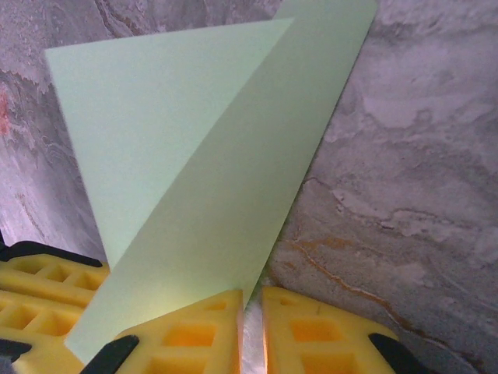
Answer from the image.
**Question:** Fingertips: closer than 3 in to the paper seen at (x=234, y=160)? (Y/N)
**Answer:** Y

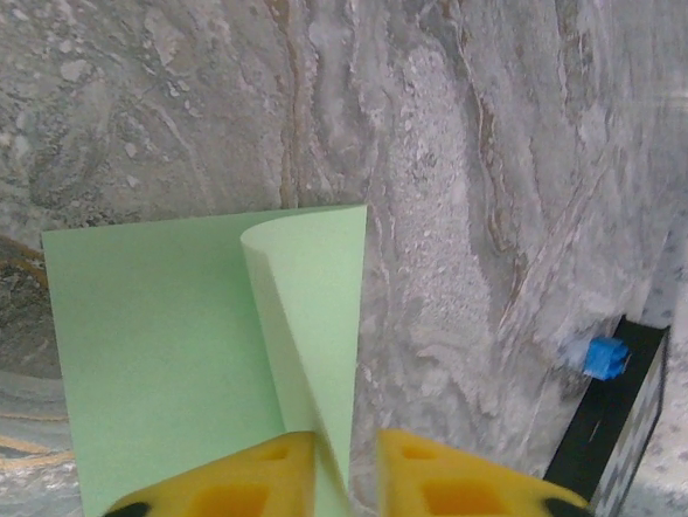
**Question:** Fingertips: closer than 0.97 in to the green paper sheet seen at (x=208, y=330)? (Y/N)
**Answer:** N

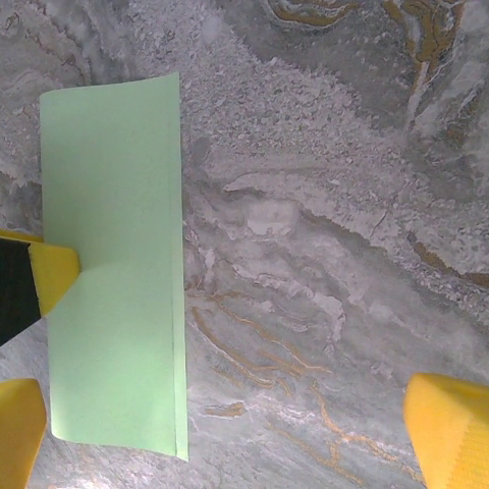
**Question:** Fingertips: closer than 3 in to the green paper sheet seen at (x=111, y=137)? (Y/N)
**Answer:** N

